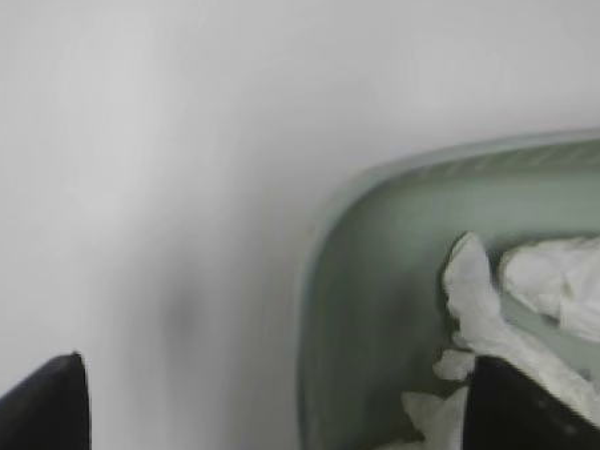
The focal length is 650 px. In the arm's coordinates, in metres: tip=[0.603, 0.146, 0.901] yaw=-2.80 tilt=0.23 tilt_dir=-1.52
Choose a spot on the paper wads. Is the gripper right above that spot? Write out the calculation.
Paper wads: at (590, 289)
Where the gripper would land: (250, 274)
Gap right in the image ≈ 0.118 m
Gap up in the image ≈ 0.000 m
Image right, in the arm's axes = (cos(yaw), sin(yaw)) = (cos(-2.80), sin(-2.80)) = (-0.942, -0.335)
Image up, in the arm's axes = (-sin(yaw), cos(yaw)) = (0.335, -0.942)
Move = gap right * image right + gap up * image up = 0.118 * (-0.942, -0.335) + 0.000 * (0.335, -0.942) = (-0.111, -0.040) m
Goal = tip + move = (0.603, 0.146) + (-0.111, -0.040) = (0.492, 0.106) m
Distance to move = sqrt((-0.111)^2 + (-0.040)^2) = 0.118 m
Lined up (within 0.02 m)? 0.118 >= 0.02, so no
